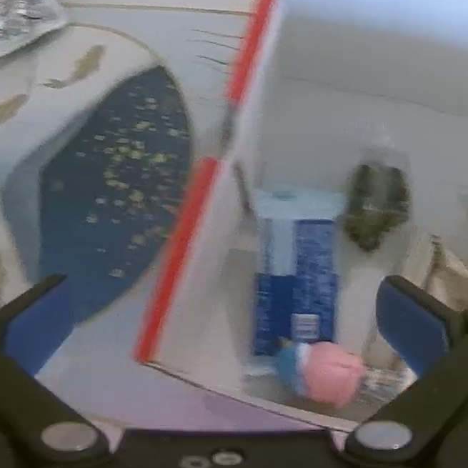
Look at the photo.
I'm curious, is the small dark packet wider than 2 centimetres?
yes
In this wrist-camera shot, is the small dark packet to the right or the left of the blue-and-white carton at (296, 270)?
right
